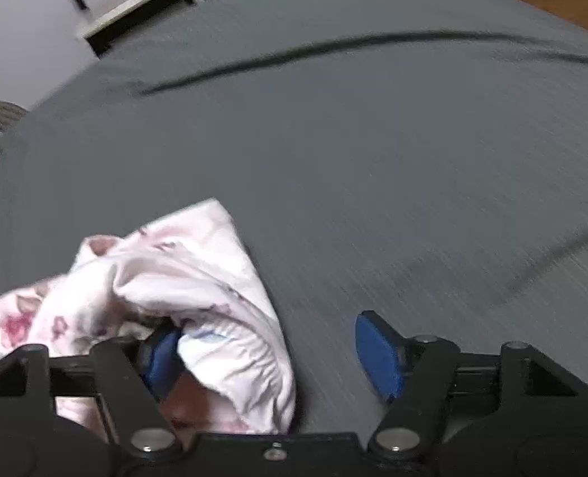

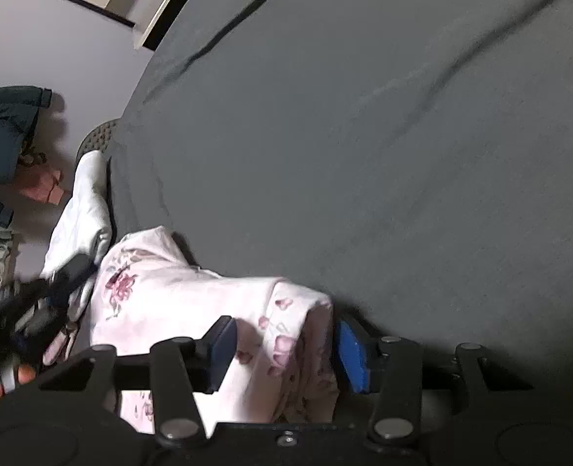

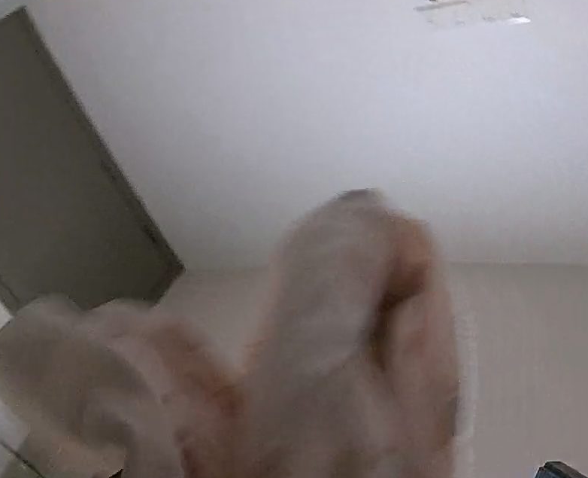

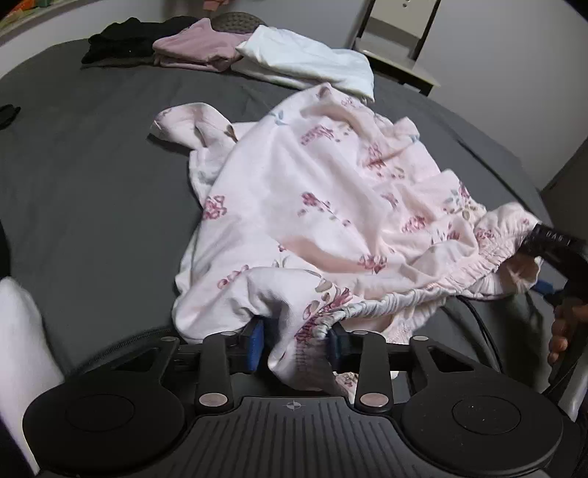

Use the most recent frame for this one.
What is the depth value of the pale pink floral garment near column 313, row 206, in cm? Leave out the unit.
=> 20.3
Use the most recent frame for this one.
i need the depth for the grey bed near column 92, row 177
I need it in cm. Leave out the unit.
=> 19.6
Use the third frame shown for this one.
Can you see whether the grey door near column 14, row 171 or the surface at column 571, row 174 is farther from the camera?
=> grey door near column 14, row 171
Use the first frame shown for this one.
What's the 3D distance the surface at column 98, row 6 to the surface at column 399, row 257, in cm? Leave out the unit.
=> 132.2
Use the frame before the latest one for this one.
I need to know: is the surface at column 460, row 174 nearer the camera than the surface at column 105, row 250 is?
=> yes
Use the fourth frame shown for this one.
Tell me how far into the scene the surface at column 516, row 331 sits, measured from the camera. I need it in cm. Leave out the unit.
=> 22.0
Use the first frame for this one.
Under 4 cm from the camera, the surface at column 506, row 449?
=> no
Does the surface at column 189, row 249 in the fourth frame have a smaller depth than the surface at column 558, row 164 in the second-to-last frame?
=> yes
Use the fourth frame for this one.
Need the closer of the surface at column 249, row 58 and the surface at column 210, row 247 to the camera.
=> surface at column 210, row 247
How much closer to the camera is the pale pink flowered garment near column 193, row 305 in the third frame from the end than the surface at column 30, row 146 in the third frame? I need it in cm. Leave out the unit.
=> 211.3
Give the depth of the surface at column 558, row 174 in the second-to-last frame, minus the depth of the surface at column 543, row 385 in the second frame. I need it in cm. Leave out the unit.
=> 165.9
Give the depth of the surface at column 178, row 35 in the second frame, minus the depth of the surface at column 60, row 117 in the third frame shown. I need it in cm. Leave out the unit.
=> -195.7
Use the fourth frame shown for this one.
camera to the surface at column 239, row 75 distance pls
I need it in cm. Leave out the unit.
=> 35.2
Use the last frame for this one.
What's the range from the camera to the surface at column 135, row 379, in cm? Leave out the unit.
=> 6.2
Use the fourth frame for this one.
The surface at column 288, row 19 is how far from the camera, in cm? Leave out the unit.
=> 112.4
